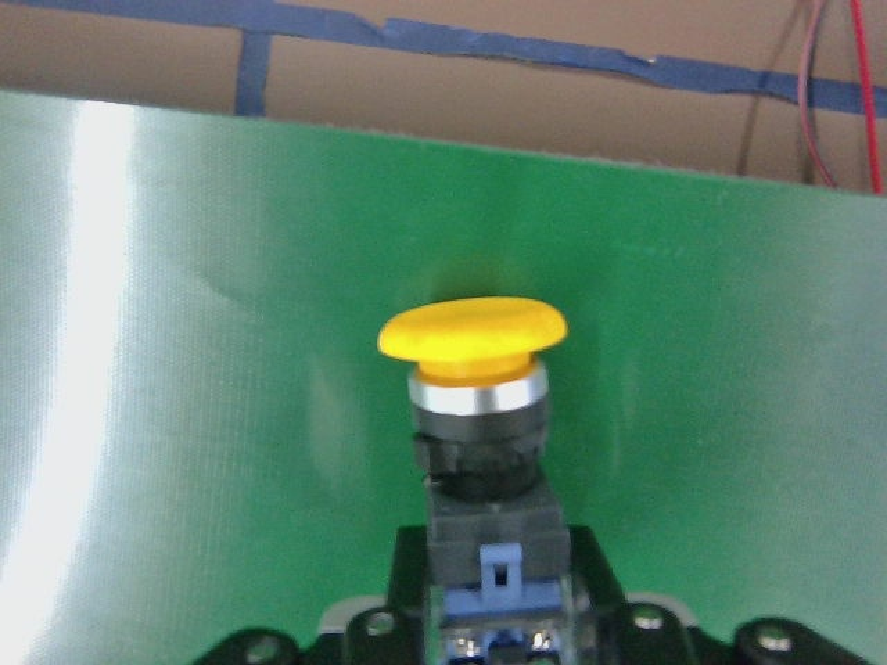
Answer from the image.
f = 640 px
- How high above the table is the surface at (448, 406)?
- 19 millimeters
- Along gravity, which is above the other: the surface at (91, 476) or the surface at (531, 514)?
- The surface at (531, 514)
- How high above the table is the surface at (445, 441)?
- 19 millimeters
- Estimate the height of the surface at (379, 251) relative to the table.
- 0 millimeters
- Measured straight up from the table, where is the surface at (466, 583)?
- 25 millimeters
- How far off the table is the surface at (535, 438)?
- 17 millimeters
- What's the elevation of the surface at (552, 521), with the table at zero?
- 23 millimeters
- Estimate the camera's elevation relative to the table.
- 152 millimeters
